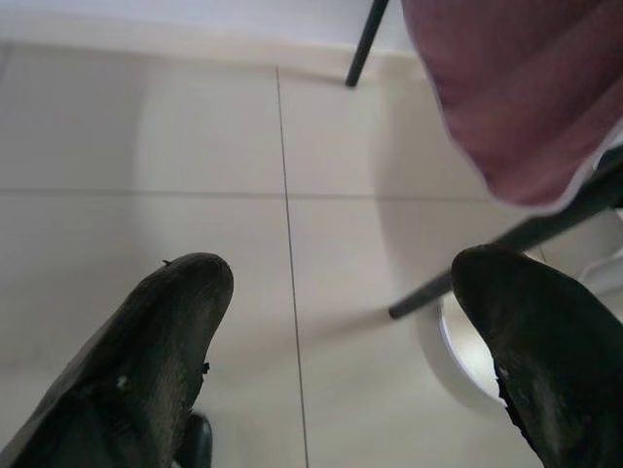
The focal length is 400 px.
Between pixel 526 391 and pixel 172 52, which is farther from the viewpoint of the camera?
pixel 172 52

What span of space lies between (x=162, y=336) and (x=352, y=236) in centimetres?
74.8

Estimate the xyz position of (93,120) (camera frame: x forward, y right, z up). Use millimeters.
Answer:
(830, -465, 229)

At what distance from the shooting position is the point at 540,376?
0.227 feet

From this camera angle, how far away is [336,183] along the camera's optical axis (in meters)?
0.841

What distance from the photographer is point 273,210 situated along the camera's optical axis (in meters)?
0.796

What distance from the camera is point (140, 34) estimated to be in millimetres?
950

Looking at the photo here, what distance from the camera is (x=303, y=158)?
851 mm

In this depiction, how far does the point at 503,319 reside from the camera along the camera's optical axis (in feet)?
0.266

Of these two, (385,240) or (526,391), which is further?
(385,240)

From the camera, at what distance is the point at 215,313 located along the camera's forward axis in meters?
0.092

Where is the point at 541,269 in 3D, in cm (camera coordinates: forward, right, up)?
(7.8, 4.5, -0.8)

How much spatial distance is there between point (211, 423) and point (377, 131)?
28.11 inches

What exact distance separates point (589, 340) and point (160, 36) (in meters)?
1.105

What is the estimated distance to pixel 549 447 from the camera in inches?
2.64

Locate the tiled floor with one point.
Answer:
(146,146)

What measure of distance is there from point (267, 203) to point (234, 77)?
1.158 feet
